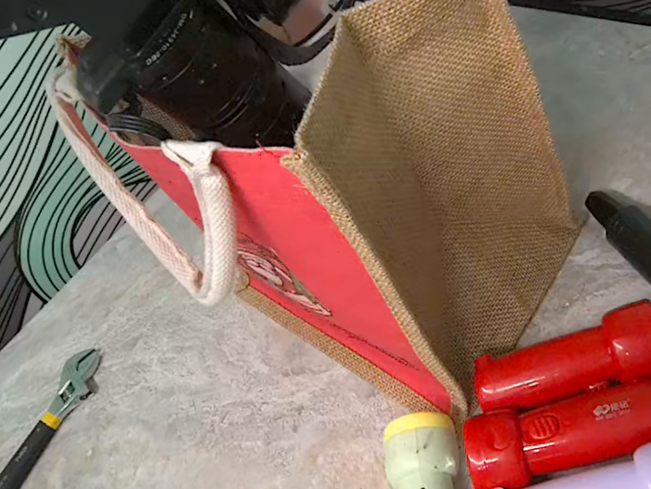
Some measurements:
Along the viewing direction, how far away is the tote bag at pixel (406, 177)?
351 mm from the camera.
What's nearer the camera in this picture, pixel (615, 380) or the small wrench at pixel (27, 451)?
Pretty sure it's pixel (615, 380).
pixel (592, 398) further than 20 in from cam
no
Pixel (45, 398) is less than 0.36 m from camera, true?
no
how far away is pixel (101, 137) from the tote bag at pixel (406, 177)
The distance is about 213 mm.
